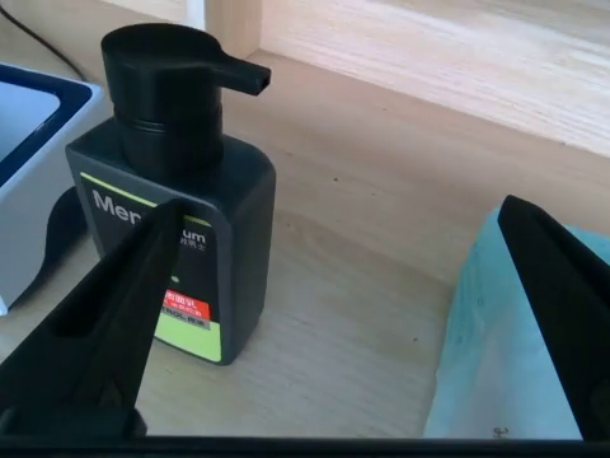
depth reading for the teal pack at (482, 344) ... 6.6 inches
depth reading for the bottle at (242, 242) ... 5.7 inches
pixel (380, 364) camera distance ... 8.0 inches
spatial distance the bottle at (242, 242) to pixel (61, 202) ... 4.7 inches
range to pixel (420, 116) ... 14.4 inches
